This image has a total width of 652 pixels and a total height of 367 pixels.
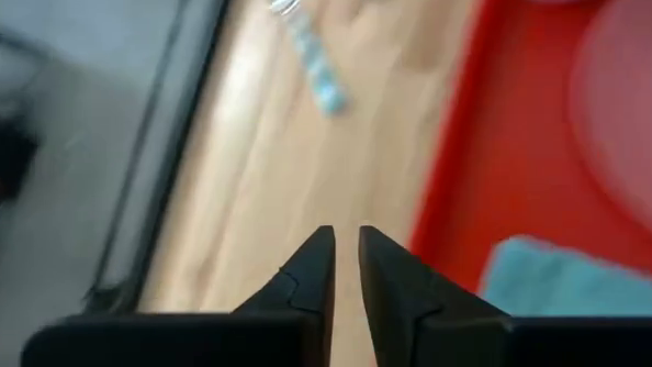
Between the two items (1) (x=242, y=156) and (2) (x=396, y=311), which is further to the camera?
(1) (x=242, y=156)

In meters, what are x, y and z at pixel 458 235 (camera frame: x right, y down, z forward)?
(0.107, 0.042, 0.289)

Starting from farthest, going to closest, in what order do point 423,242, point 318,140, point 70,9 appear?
point 70,9 → point 318,140 → point 423,242

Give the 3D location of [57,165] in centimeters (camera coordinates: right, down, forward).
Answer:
(-170.3, -11.5, 219.4)

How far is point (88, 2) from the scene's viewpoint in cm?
227.5

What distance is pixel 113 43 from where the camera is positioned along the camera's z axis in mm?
2095

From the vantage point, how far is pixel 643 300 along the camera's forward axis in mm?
230

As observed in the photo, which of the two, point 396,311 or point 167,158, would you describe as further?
point 167,158

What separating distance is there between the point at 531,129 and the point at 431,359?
0.895 feet

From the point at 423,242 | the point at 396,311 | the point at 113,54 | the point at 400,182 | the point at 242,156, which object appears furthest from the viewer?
the point at 113,54

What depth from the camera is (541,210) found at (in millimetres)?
267

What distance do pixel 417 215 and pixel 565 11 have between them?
19.7 centimetres

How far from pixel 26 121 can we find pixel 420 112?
303.8 cm

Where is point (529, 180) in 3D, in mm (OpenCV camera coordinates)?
(156, -2, 273)

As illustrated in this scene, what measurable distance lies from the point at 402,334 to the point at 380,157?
0.269 meters

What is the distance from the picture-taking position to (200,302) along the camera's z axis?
1.300 feet

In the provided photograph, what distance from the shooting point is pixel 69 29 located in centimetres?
233.1

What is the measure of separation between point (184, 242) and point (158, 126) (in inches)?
62.88

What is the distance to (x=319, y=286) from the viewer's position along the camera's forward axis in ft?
0.226

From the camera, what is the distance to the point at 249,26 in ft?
1.394

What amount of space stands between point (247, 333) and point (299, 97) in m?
0.362

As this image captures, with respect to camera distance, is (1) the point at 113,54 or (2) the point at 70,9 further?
(2) the point at 70,9

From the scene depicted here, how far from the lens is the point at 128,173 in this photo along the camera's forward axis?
1873mm
